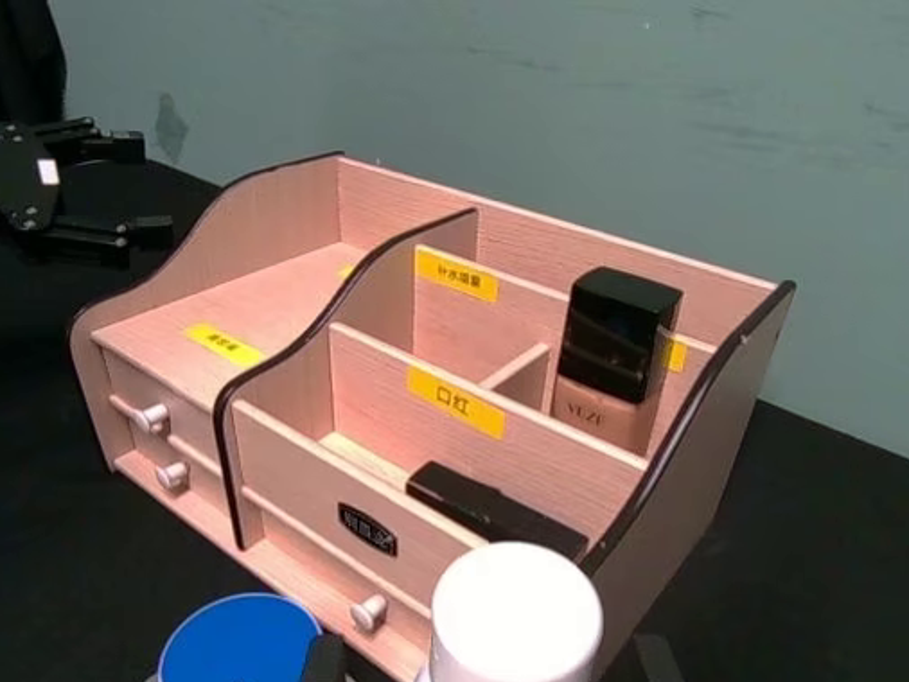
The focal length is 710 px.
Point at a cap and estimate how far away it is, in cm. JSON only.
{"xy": [518, 614], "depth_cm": 14.1}
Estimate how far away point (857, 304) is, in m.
0.431
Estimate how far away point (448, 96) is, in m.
0.556
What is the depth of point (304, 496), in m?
0.287
